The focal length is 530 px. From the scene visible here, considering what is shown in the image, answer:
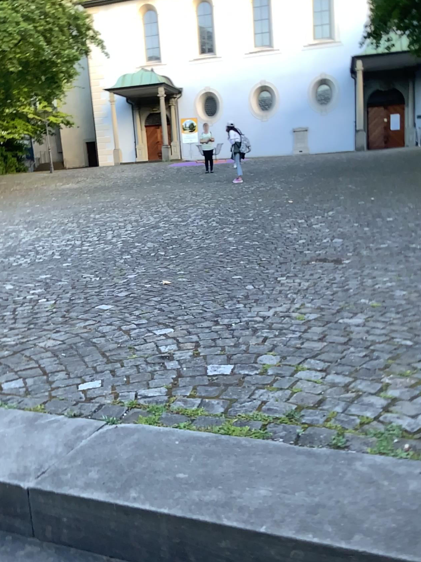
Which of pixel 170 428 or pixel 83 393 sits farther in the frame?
pixel 83 393

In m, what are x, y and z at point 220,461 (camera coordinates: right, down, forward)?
(0.02, 0.45, 1.34)

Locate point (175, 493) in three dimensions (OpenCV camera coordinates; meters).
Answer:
(-0.08, 0.48, 1.21)

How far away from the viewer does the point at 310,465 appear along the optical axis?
1276mm

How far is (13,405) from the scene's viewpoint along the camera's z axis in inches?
71.8

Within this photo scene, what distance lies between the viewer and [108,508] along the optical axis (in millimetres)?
1205

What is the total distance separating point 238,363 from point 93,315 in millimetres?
1228

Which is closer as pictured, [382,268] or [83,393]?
[83,393]

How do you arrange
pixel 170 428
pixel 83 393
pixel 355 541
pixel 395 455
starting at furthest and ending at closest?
pixel 83 393 → pixel 170 428 → pixel 395 455 → pixel 355 541

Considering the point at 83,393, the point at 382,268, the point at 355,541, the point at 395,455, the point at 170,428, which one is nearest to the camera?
the point at 355,541

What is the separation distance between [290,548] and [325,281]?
2.56 metres

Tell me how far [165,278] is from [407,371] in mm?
2368

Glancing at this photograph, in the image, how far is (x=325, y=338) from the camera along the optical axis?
2295 millimetres

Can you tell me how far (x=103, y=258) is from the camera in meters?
4.89

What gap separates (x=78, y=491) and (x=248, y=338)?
125 centimetres

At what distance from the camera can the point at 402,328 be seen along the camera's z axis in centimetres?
232

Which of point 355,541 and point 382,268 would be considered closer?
point 355,541

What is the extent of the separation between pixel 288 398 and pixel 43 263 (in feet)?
12.1

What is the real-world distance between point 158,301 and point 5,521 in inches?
78.1

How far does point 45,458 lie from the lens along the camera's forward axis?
56.2 inches

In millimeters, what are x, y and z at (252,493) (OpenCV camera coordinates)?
(93, 467, 1184)

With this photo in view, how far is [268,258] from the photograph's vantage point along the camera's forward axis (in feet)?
14.5

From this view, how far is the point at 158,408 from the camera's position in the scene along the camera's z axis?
1.70m
